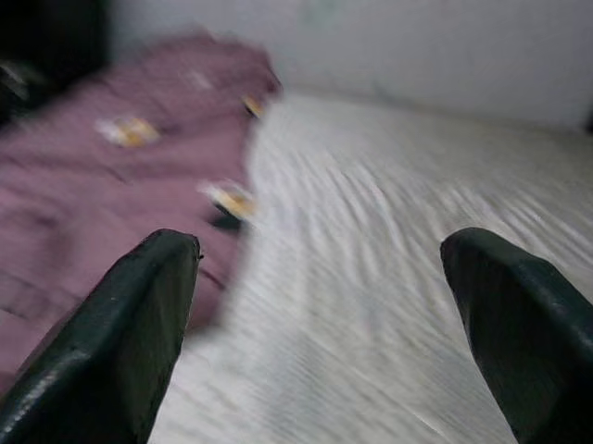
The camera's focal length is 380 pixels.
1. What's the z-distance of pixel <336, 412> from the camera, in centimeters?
approx. 30.1 cm
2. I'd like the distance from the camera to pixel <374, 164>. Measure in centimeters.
approx. 81.5 cm
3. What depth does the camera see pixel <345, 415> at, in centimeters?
approx. 29.9 cm
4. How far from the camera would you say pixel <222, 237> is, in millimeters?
approx. 456 mm
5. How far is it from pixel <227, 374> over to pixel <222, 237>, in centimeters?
approx. 18.0 cm
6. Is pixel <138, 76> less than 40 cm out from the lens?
no
